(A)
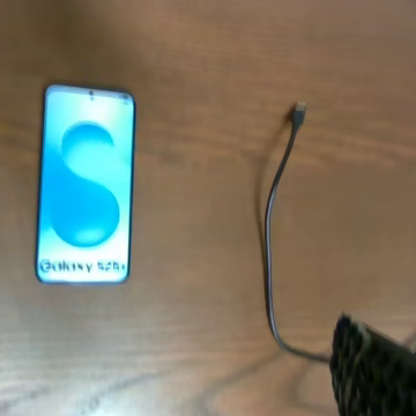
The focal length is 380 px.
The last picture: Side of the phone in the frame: left.
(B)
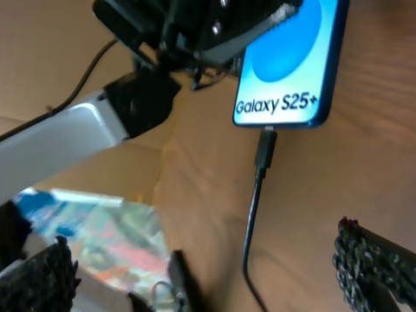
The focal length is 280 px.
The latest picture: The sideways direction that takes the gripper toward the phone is right.
